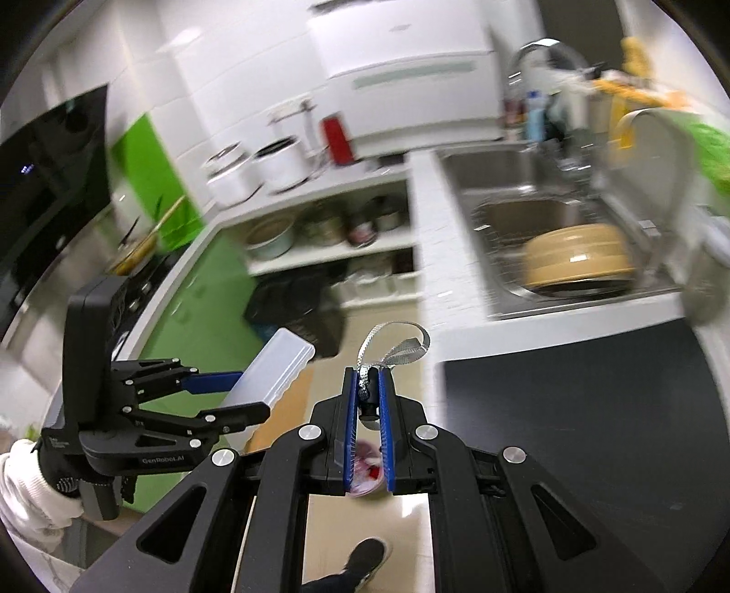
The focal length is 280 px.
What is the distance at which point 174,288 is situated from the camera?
0.885m

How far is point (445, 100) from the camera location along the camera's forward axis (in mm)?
701

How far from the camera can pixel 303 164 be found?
3.520 feet

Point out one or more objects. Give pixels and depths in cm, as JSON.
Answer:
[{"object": "steel sink", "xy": [525, 215], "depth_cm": 55.7}, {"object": "dark mat", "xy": [570, 411], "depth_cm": 23.5}, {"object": "tan pot", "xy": [580, 260], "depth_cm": 29.7}]

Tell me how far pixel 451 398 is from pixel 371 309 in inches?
50.70

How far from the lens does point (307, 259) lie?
135.6 cm

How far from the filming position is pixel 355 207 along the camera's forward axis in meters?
1.382

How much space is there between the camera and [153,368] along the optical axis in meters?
0.185

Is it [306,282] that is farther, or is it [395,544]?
[306,282]

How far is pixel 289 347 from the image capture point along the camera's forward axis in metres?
0.222

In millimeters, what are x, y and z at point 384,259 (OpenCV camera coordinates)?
(87, -271, 1489)

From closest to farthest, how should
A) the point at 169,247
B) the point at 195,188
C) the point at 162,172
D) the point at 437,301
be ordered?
1. the point at 437,301
2. the point at 162,172
3. the point at 195,188
4. the point at 169,247

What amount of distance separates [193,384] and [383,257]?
137.0cm

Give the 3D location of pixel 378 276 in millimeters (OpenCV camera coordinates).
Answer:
(50, -173, 1419)

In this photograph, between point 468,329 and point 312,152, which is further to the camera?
point 312,152

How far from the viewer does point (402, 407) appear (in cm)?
9.8

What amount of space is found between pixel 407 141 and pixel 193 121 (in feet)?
3.728

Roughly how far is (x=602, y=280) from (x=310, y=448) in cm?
43.9
